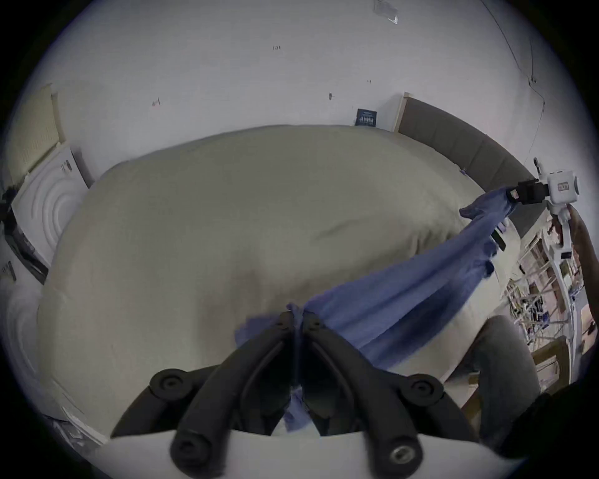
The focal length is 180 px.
> the depth at the point at (263, 158)? Roughly is fine. Write numbers in words.
Fifty-two centimetres.
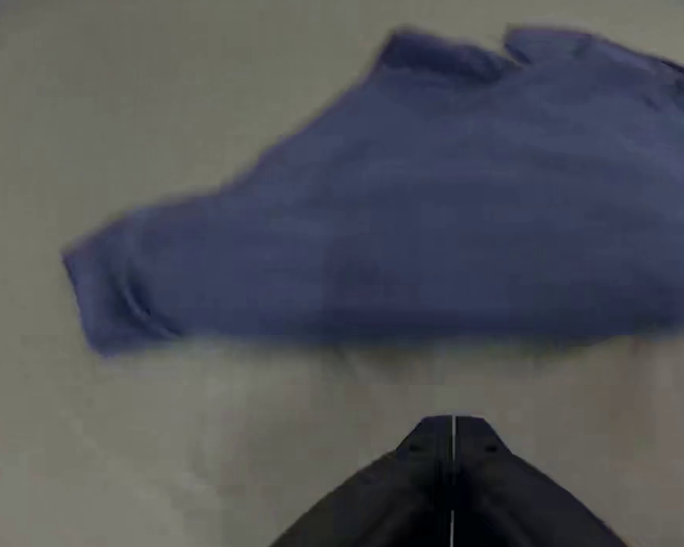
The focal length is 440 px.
> the depth at the point at (208, 253)? Roughly is fine. Write numbers in words.
Twenty-four centimetres.
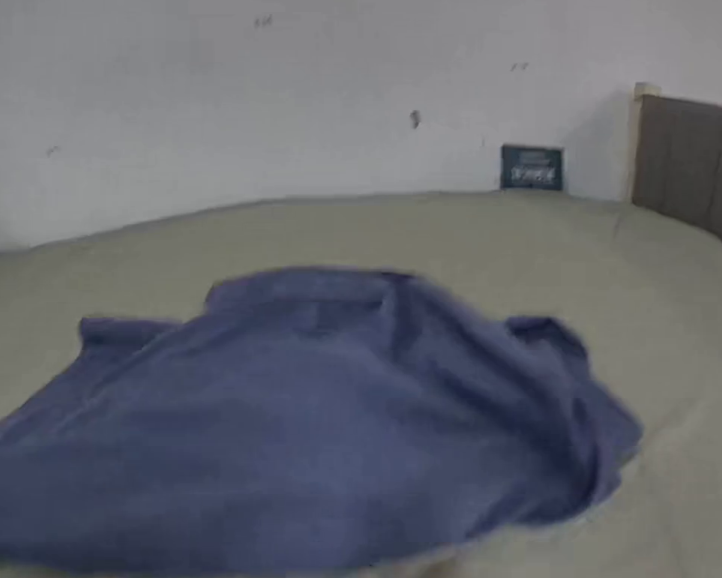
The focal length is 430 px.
> the depth at the point at (500, 498)? Roughly is fine. Write numbers in words.
Twenty-two centimetres.
